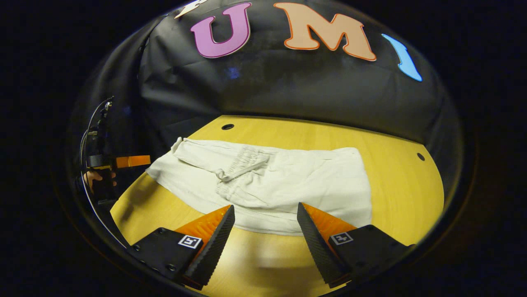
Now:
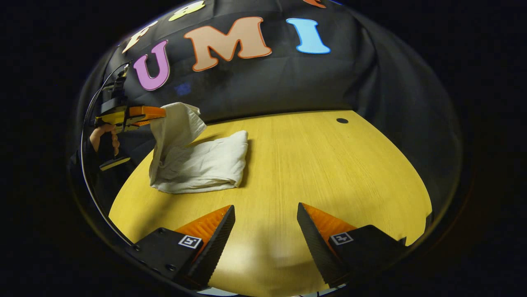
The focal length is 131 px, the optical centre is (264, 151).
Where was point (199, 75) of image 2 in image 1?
[286, 55]
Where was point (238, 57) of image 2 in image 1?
[342, 50]
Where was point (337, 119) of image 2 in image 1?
[417, 154]
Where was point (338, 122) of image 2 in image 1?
[418, 158]
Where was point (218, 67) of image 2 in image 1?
[316, 52]
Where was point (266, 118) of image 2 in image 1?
[358, 131]
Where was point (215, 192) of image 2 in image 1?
hidden
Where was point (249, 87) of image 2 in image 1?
[351, 89]
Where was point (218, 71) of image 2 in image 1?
[317, 58]
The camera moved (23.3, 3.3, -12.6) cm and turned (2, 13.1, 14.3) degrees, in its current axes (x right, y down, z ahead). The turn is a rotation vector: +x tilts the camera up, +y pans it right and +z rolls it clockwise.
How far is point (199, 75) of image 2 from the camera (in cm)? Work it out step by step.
In image 1: (286, 55)
Lens distortion: too large to triangulate
Depth by eye ≈ 49.5 cm
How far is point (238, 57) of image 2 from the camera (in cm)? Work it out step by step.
In image 1: (342, 50)
Lens distortion: too large to triangulate
Depth by eye ≈ 45.0 cm
